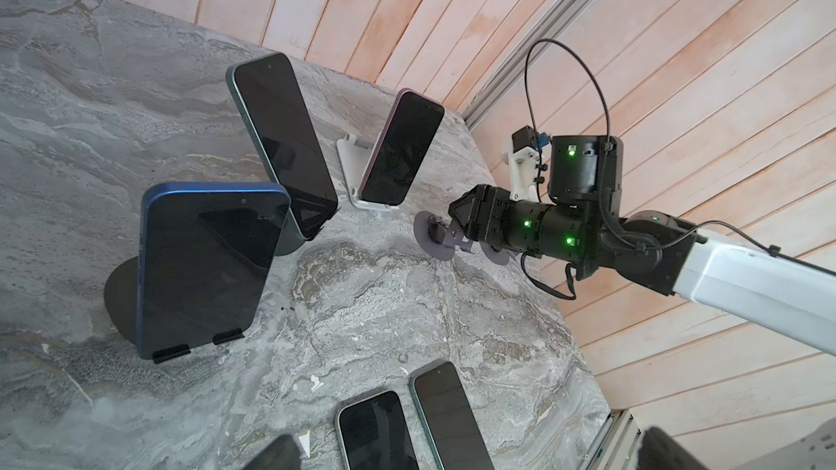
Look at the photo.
sideways move to the black round-based stand located at (116, 299) ... left by 26.6 centimeters
range to the blue-edged phone located at (210, 266) from gripper tips ... 20.8 centimeters
TCP to the black round-based stand located at (116, 299) along tool axis ... 16.3 centimeters
